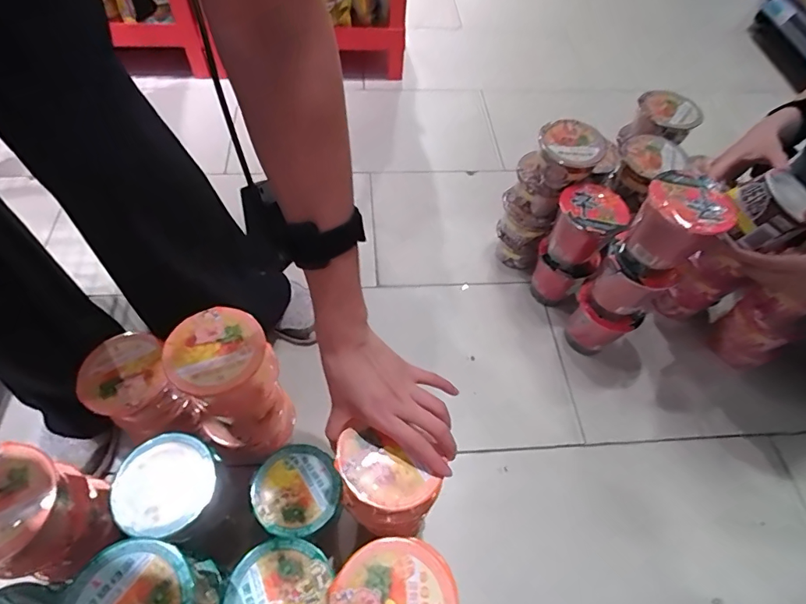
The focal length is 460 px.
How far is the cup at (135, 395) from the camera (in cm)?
56.9
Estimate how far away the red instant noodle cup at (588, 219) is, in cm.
71.2
